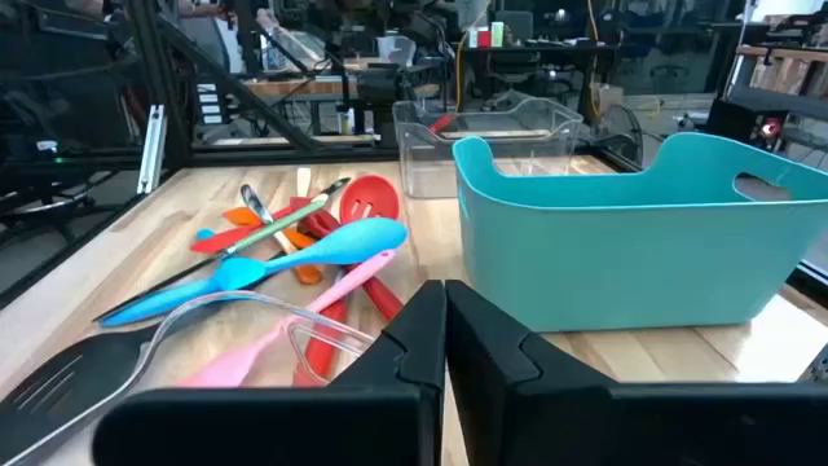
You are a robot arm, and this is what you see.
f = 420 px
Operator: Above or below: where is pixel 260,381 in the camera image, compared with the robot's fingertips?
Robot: Below
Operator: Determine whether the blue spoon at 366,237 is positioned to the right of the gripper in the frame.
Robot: No
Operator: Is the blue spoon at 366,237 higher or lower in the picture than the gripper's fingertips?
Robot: Higher
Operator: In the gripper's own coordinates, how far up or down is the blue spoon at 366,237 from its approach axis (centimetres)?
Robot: 9.0 centimetres down
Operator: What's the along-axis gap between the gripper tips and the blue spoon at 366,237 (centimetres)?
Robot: ~27.7 centimetres
